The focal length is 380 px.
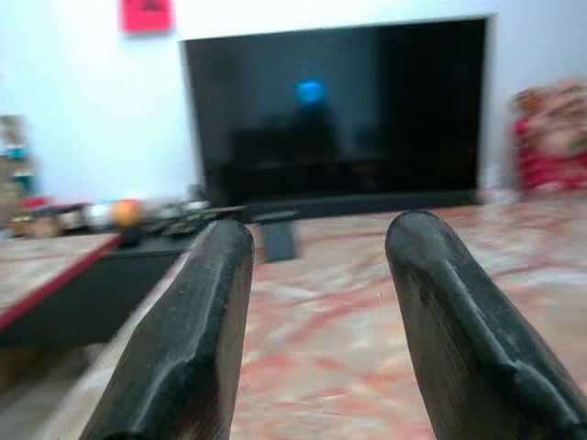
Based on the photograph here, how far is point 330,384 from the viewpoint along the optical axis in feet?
1.100

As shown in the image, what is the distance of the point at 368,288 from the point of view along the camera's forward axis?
0.509 metres

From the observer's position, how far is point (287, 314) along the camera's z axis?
0.460 m

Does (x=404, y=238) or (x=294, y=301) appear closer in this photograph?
(x=404, y=238)

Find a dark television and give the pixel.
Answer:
[339,105]

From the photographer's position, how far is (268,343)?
15.96 inches

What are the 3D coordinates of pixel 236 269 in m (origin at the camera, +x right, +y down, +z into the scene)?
(-0.012, 0.010, 0.078)

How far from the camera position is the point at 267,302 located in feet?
1.629

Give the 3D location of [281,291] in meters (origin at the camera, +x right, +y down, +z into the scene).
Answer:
(-0.017, 0.098, 0.523)

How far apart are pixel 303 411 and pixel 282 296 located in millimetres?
209

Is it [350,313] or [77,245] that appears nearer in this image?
[350,313]

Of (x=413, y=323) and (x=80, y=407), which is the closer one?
(x=413, y=323)

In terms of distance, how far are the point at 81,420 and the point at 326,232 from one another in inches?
21.33

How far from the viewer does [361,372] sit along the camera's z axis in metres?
0.347

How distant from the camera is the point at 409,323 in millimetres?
95

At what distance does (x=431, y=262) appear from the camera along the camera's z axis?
0.255ft

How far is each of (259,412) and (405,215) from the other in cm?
26.5

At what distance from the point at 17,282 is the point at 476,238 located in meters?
0.811
